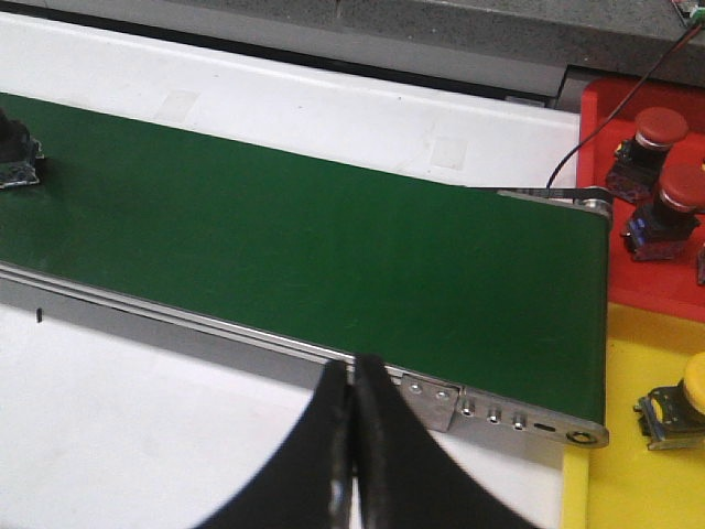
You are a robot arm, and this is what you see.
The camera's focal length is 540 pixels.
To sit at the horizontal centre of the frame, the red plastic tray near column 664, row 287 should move left.
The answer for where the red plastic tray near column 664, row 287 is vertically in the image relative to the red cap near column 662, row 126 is down.
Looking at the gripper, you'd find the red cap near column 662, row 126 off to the right in this shot.
